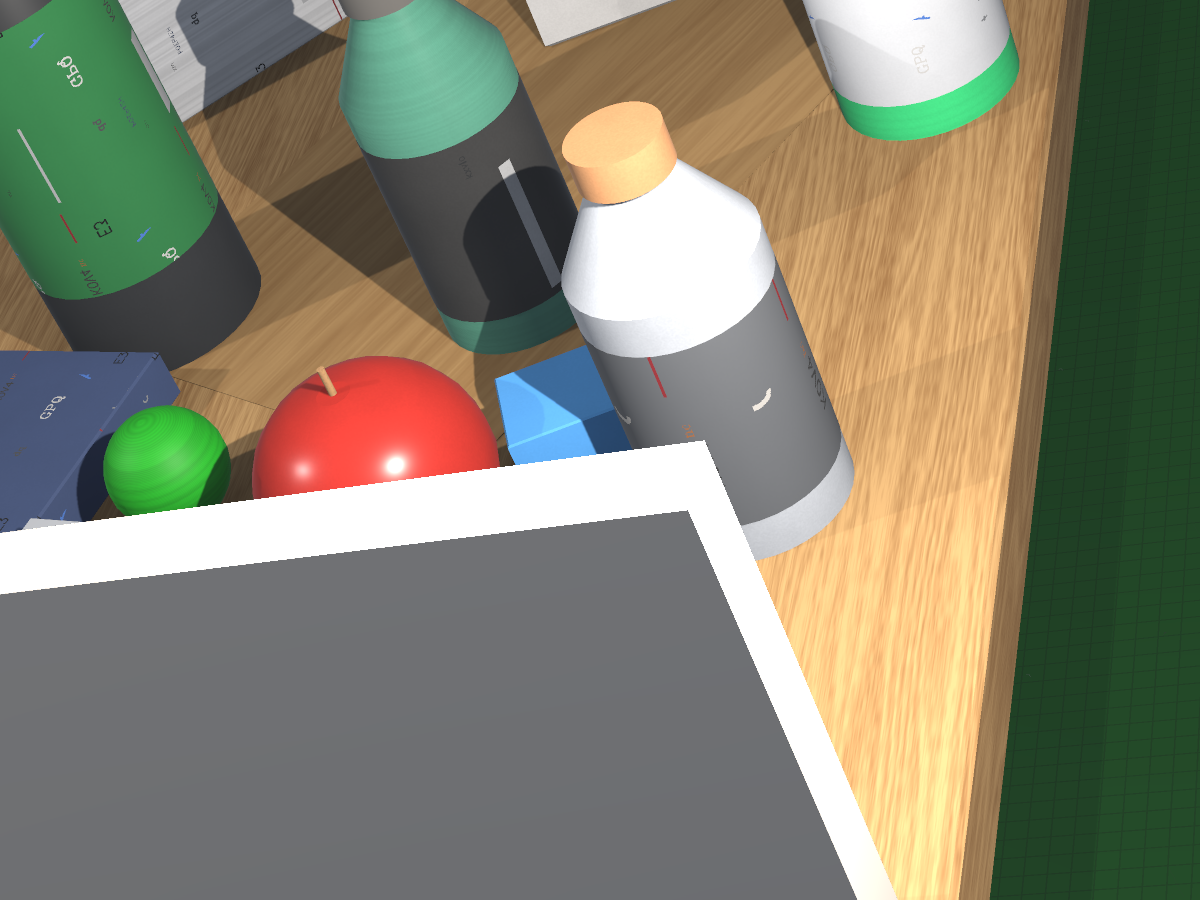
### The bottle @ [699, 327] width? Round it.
0.06 meters

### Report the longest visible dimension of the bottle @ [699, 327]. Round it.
0.15 meters

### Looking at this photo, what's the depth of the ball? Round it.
0.95 meters

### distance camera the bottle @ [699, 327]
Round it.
0.81 meters

